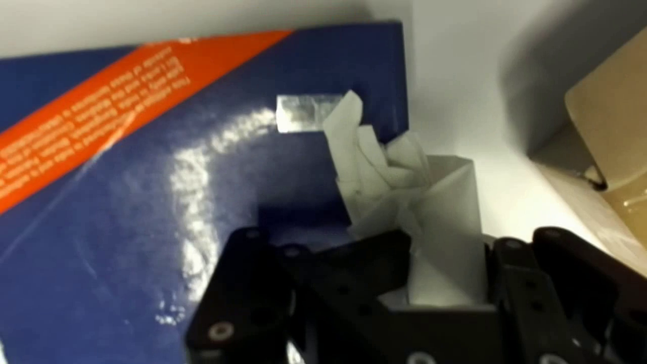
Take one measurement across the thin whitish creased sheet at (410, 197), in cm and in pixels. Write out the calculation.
Actual size ≈ 4.9 cm
Endpoints: (348, 213), (475, 181)
Size in pixels = √((475 - 348)² + (213 - 181)²) = 131 px
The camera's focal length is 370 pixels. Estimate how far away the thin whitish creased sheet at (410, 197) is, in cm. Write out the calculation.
Distance from the camera = focal length × actual size / size in pixels = 370 × 4.9 / 131 = 13.8 cm
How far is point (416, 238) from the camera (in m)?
0.132
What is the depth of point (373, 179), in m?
0.143
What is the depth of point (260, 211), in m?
0.151
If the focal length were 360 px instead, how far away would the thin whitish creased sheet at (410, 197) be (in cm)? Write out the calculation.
Distance from the camera = focal length × actual size / size in pixels = 360 × 4.9 / 131 = 13.5 cm
